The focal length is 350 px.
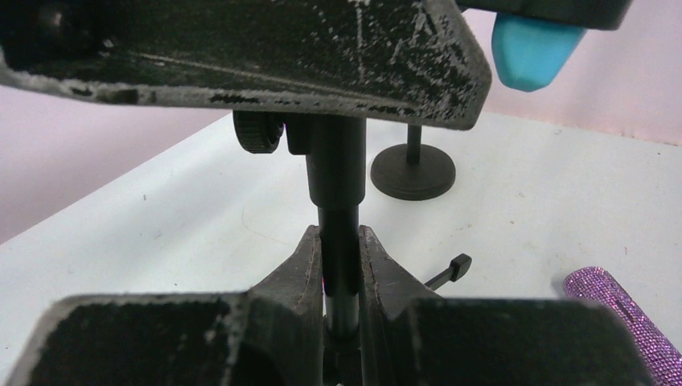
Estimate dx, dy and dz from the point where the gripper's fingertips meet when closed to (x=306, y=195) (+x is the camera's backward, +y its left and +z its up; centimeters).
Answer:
(-29.9, 4.8, 1.6)

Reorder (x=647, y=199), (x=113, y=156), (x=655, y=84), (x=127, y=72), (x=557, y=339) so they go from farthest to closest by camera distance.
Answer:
1. (x=113, y=156)
2. (x=655, y=84)
3. (x=647, y=199)
4. (x=127, y=72)
5. (x=557, y=339)

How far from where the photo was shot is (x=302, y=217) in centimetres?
41.6

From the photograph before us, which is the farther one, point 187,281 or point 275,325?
point 187,281

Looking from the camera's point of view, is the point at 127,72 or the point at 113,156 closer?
the point at 127,72

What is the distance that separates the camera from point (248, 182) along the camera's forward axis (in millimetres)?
480

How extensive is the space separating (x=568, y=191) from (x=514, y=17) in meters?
0.411

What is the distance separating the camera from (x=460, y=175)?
1.485ft

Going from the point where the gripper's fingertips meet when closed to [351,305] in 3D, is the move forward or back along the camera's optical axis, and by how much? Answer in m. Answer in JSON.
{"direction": "back", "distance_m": 0.023}

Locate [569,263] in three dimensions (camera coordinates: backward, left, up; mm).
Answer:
(-332, -219, -67)

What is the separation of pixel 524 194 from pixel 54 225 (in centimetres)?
59.7

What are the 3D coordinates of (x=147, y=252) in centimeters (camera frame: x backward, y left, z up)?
(-39.2, 22.4, -6.7)

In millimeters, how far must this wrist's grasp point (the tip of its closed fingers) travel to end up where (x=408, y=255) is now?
223

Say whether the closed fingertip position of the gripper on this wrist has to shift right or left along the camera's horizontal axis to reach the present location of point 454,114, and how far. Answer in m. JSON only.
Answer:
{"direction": "right", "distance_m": 0.022}

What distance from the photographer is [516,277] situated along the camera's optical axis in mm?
326

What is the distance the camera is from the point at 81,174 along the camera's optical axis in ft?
1.739

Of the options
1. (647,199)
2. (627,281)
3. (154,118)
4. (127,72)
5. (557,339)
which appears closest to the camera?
(557,339)

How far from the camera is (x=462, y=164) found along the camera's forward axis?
18.55 inches

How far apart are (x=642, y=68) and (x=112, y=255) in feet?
2.327

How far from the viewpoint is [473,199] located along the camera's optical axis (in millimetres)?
414

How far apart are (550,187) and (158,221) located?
1.599 feet

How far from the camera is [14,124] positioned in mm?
449

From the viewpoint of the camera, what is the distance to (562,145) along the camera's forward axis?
1.586ft

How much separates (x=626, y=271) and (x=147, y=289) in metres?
0.468

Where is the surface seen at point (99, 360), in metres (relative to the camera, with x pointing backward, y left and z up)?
(-0.030, 0.022, -0.015)

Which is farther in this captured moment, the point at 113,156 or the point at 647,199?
the point at 113,156

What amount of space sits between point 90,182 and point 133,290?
293 mm
